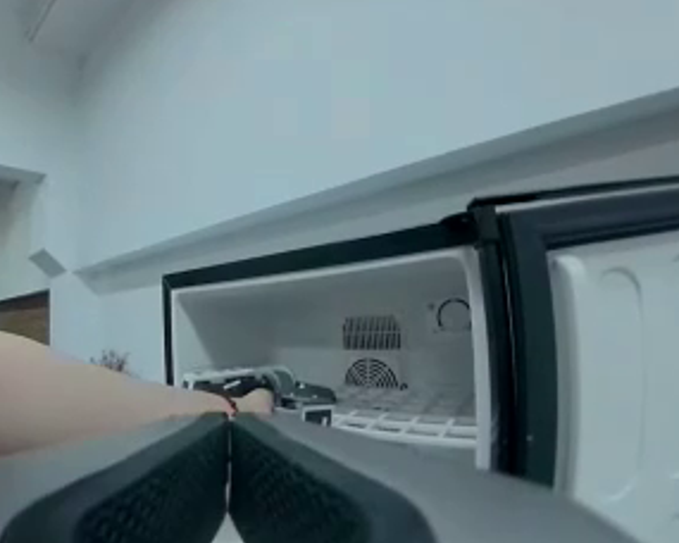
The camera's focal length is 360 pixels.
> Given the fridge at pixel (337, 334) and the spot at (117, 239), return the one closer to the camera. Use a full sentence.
In this photo, of the fridge at pixel (337, 334) and the spot at (117, 239), the one closer to the camera is the fridge at pixel (337, 334).
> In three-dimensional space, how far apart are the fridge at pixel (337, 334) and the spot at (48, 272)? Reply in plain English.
Straight-line distance, the fridge at pixel (337, 334) to the spot at (48, 272): 2.236 m.
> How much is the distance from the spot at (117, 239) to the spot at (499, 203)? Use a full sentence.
distance from the spot at (117, 239) to the spot at (499, 203) is roughly 1.718 m
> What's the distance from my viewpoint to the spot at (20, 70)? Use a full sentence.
Measured from the camera, the spot at (20, 70) is 1.515 m away.
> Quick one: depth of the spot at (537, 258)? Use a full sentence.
The range from the camera to the spot at (537, 258) is 0.216 m.
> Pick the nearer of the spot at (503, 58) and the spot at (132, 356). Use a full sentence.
Of the two, the spot at (503, 58) and the spot at (132, 356), the one nearest the camera is the spot at (503, 58).
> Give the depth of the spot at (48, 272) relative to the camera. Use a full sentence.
Along the camera's viewing axis, the spot at (48, 272) is 1.832 m out.
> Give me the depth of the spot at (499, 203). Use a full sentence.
From the lens, the spot at (499, 203) is about 0.228 m away.
